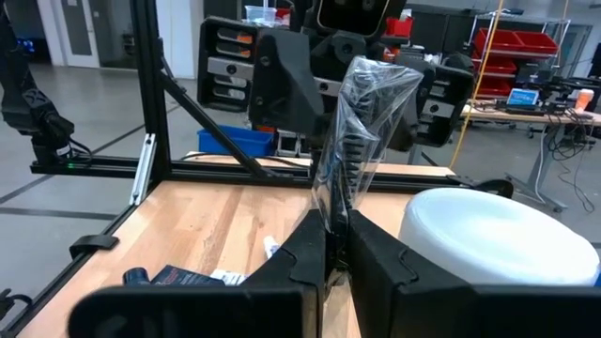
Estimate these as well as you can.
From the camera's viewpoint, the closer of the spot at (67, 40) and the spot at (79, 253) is the spot at (79, 253).
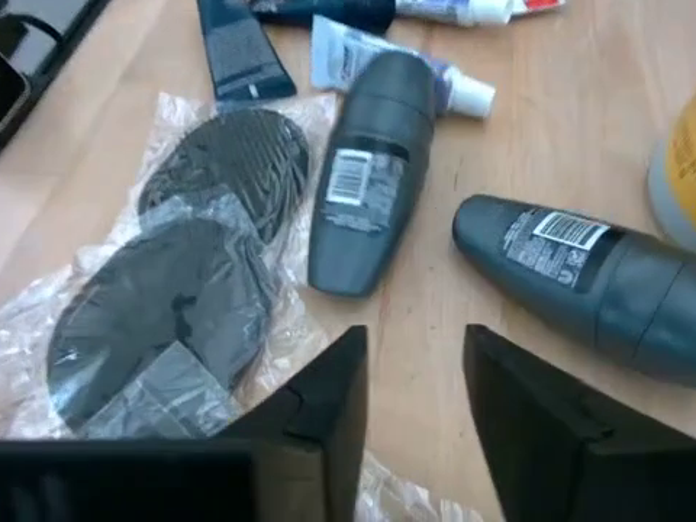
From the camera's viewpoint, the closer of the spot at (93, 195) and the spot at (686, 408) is the spot at (686, 408).
